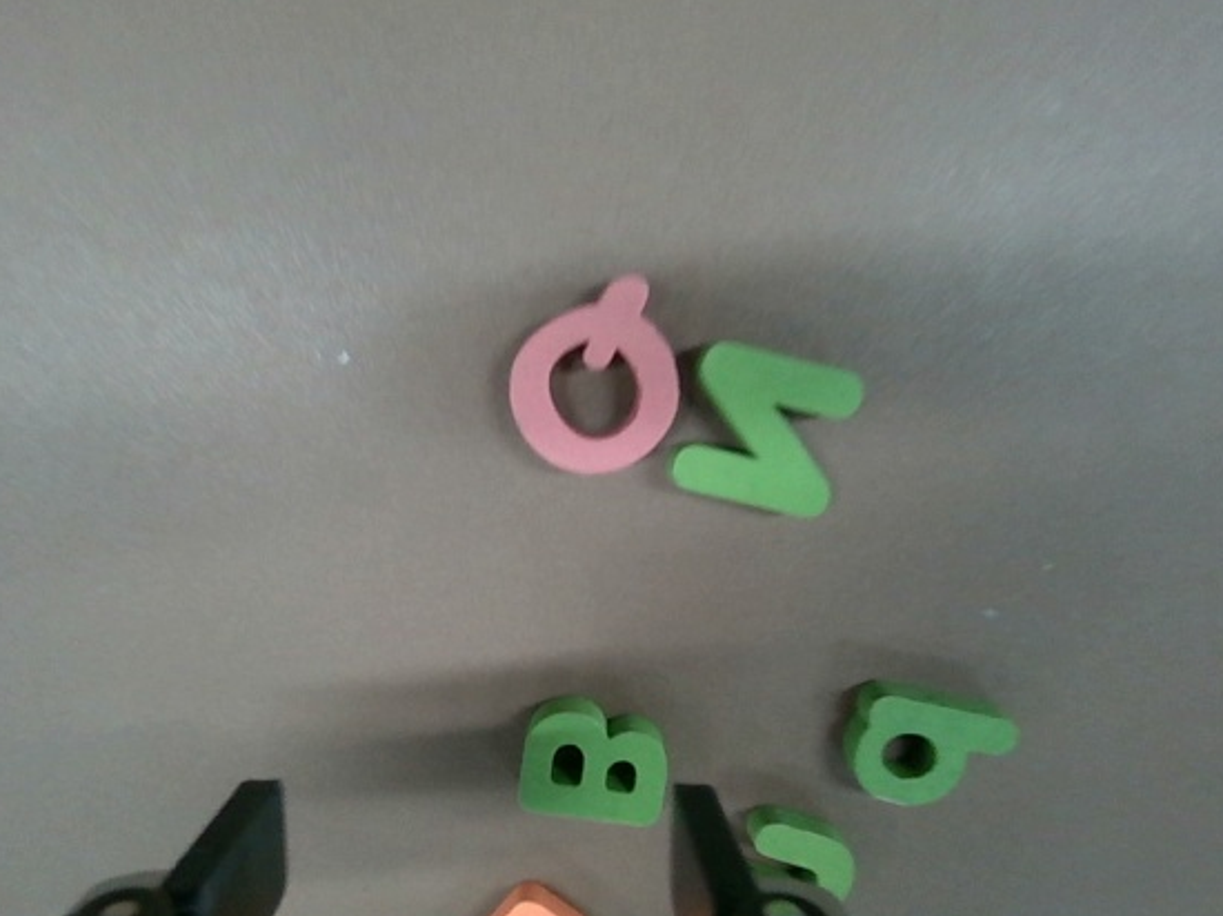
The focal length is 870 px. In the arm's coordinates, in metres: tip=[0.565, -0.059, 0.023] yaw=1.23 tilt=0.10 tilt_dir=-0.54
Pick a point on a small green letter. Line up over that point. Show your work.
Small green letter: pixel (594, 768)
Spot straight below the gripper: (486, 774)
Offset right in the picture: about 0.024 m
Offset up in the picture: about 0.005 m
Picture right, in the arm's axes = (cos(yaw), sin(yaw)) = (cos(1.23), sin(1.23)) = (0.334, 0.942)
Picture up, in the arm's axes = (-sin(yaw), cos(yaw)) = (-0.942, 0.334)
Move = offset right * picture right + offset up * picture up = 0.024 * (0.334, 0.942) + 0.005 * (-0.942, 0.334) = (0.003, 0.024) m
Goal = tip + move = (0.565, -0.059) + (0.003, 0.024) = (0.568, -0.035) m
Distance to move = sqrt(0.003^2 + 0.024^2) = 0.024 m
Lined up already (within 0.02 m)? 0.024 >= 0.02, so no
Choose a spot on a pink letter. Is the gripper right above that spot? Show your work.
Pink letter: pixel (608, 330)
Spot straight below the gripper: (486, 774)
Offset right in the picture: about 0.027 m
Offset up in the picture: about 0.097 m
Picture right, in the arm's axes = (cos(yaw), sin(yaw)) = (cos(1.23), sin(1.23)) = (0.334, 0.942)
Picture up, in the arm's axes = (-sin(yaw), cos(yaw)) = (-0.942, 0.334)
Move = offset right * picture right + offset up * picture up = 0.027 * (0.334, 0.942) + 0.097 * (-0.942, 0.334) = (-0.082, 0.058) m
Goal = tip + move = (0.565, -0.059) + (-0.082, 0.058) = (0.483, -0.001) m
Distance to move = sqrt((-0.082)^2 + 0.058^2) = 0.100 m
Lined up (within 0.02 m)? 0.100 >= 0.02, so no
